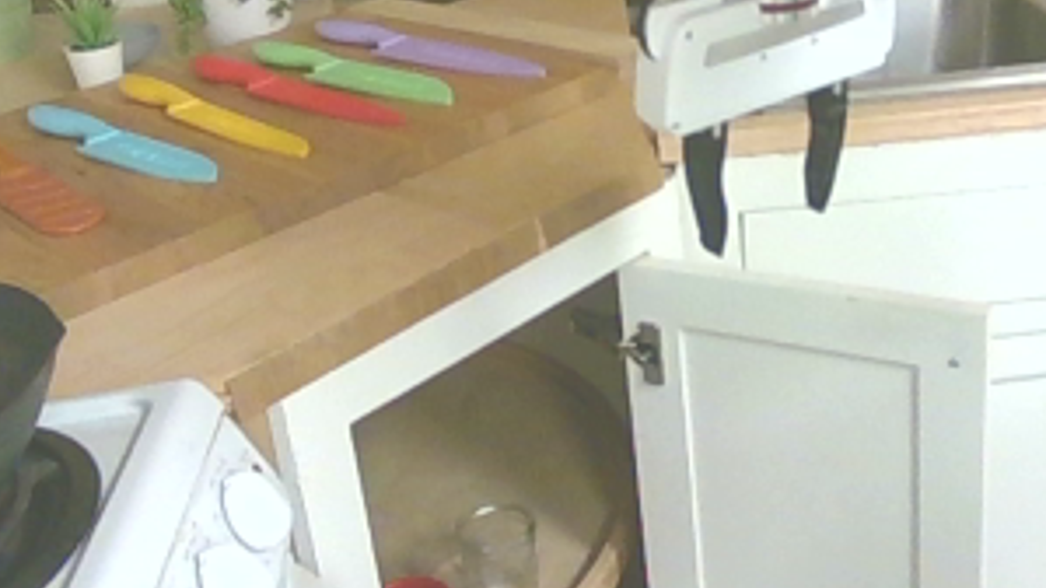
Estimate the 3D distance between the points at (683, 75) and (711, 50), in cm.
2.6
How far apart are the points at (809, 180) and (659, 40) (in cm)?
19.1
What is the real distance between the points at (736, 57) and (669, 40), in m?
0.055
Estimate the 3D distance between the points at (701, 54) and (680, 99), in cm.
3.1
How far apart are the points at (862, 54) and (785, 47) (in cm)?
7.3
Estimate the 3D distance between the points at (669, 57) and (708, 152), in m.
0.082
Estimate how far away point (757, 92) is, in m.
0.876
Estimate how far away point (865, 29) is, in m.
0.923
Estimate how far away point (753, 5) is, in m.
0.851
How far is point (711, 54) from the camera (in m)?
0.845
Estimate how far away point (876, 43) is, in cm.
93.4
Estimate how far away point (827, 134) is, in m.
0.943
